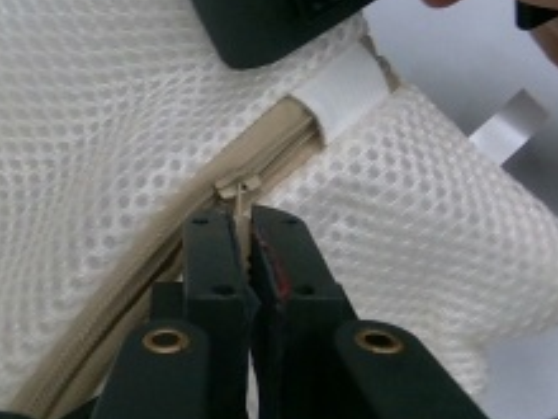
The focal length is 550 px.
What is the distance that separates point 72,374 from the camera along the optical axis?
10.5 cm

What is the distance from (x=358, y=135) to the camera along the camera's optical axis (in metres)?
0.14

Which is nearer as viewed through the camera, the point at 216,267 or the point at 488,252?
the point at 216,267

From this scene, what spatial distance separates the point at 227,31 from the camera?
5.16 inches

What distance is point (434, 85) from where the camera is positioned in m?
0.25

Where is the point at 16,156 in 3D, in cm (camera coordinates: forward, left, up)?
(14.8, 7.5, 1.5)

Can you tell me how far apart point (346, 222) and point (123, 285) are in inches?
2.26

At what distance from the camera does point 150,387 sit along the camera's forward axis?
0.06 m

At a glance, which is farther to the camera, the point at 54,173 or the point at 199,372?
the point at 54,173

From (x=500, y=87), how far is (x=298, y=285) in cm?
21.5

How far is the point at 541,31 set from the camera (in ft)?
0.65

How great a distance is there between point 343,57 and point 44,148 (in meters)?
0.09

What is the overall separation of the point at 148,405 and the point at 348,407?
2.4cm

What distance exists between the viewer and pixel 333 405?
0.07 m

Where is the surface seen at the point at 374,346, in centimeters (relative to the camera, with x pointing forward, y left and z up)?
(7.2, -1.2, -1.7)

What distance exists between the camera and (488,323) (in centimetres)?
17.2

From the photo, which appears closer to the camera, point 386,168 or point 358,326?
point 358,326

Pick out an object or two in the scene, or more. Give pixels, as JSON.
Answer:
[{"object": "zip", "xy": [155, 283]}]
